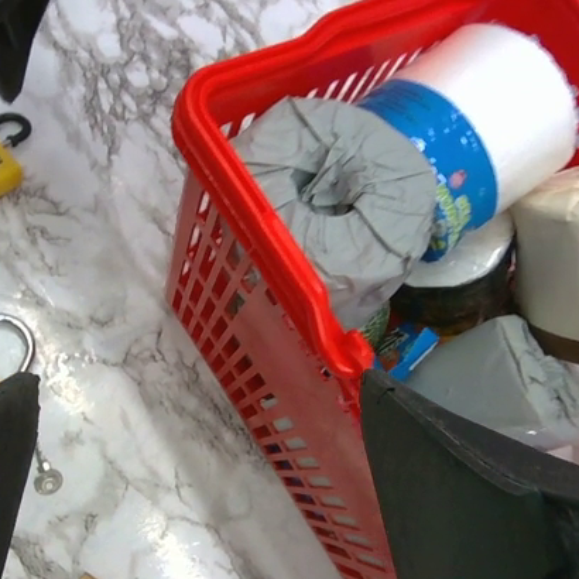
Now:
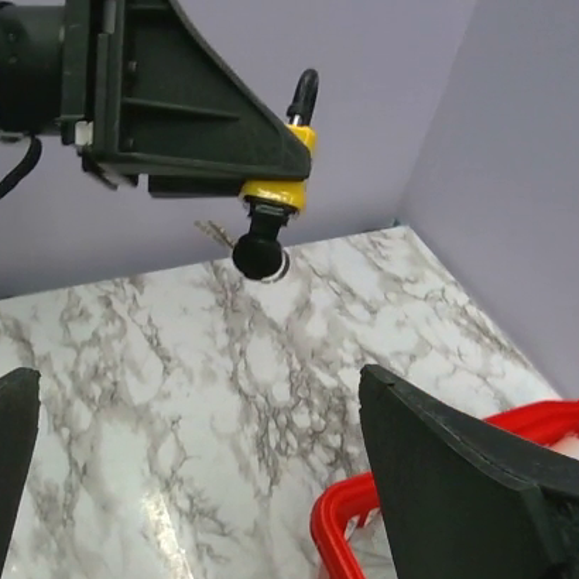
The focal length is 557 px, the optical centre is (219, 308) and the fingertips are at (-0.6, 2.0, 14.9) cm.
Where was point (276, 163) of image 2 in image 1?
out of view
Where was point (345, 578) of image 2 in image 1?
[224, 176]
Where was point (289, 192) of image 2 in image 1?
out of view
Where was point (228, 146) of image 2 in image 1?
out of view
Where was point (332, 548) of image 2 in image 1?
[205, 144]
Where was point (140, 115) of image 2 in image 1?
out of view
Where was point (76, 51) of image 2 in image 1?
out of view
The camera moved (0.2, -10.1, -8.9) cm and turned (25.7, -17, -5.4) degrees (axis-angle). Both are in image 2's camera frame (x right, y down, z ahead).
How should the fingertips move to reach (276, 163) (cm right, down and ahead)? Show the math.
In image 1: out of view, so can't triangulate
Depth ≈ 22.6 cm
Right of the camera = (x - centre x) × depth / focal length = (276 - 219) × 22.6 / 557 = 2.3 cm
Down from the camera = (y - centre y) × depth / focal length = (163 - 308) × 22.6 / 557 = -5.9 cm
Offset = (right, down, depth) - fingertips = (2.3, -5.9, 22.6) - (-0.6, 2.0, 14.9) = (2.9, -7.9, 7.7) cm
Is that point where the fingertips would close? no
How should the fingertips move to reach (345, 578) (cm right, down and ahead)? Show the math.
In image 1: (224, 176)
Lens distortion: small
Without the rotation = (224, 176) rotated by (-25.7, 17, 5.4) degrees = (398, 441)
Parallax in y = 441 - 578 = -137 px
Pixels from centre = 441 - 308 = 133 px
Depth = (focal length × move down - pixels from centre × move ahead) / parallax = (557 × (-10.1) - 133 × (-8.9)) / (-137) = (-5625.7 - (-1183.7)) / (-137) = -4442 / (-137) = 32.4 cm
Right of the camera ≈ 7.4 cm
Down from the camera ≈ 15.9 cm
Offset = (right, down, depth) - fingertips = (7.4, 15.9, 32.4) - (-0.6, 2.0, 14.9) = (8.0, 13.9, 17.5) cm
Is that point where the fingertips would close? no
